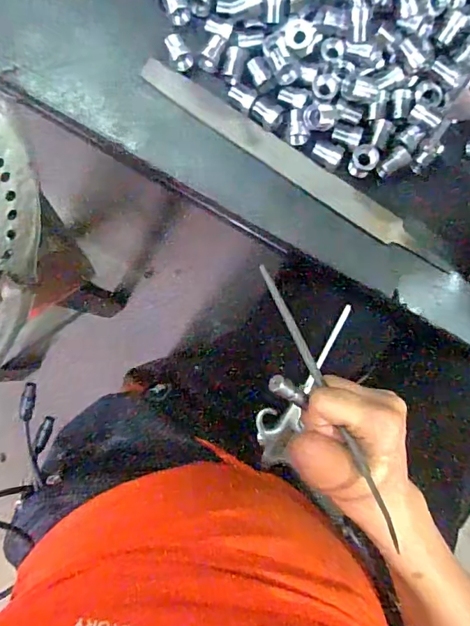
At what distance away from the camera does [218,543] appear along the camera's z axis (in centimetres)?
33.0

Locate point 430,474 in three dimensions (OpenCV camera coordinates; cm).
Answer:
(18.3, 15.1, 44.2)

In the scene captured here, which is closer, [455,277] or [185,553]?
[185,553]

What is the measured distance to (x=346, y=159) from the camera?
1.268ft

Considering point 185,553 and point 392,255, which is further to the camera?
point 392,255

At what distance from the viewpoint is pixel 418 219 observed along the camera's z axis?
1.272 feet

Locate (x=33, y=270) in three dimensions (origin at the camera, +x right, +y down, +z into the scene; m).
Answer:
(-0.178, -0.038, 0.416)

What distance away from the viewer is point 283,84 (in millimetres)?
380

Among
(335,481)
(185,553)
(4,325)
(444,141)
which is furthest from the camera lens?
(4,325)

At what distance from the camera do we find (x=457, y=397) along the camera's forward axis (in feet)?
1.371

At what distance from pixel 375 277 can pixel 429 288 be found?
4.5 cm

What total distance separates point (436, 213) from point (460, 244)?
0.104 ft

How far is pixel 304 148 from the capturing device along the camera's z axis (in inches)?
15.27

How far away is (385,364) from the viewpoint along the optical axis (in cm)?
43.1

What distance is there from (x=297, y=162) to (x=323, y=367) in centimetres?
18.7

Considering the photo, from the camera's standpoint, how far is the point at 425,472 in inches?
17.46

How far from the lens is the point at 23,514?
411 millimetres

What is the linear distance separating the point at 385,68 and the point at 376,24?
3.3cm

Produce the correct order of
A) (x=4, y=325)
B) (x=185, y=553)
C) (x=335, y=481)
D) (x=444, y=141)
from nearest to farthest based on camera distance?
(x=335, y=481), (x=185, y=553), (x=444, y=141), (x=4, y=325)

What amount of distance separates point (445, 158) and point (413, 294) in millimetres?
110

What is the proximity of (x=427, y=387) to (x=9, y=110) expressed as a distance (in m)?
0.464

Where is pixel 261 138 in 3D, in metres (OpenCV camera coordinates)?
(0.023, -0.146, 0.396)

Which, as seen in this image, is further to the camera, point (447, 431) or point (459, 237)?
point (447, 431)
